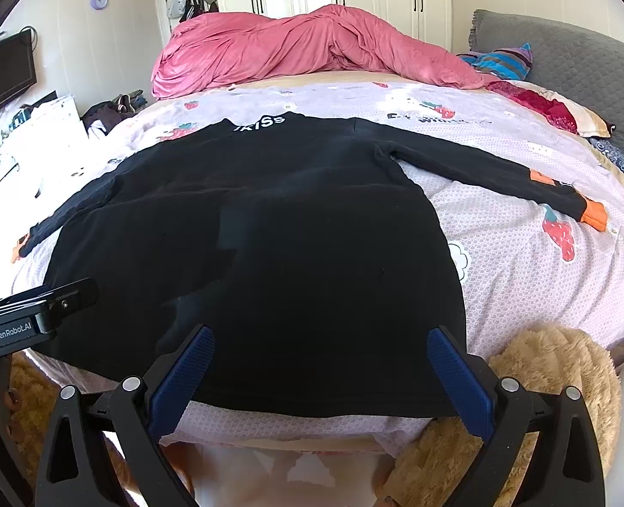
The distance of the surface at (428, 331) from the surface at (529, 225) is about 15.3 cm.
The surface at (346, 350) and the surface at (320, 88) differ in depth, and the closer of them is the surface at (346, 350).
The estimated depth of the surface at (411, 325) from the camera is 14.6 cm.
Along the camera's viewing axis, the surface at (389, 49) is 92.1 cm out.
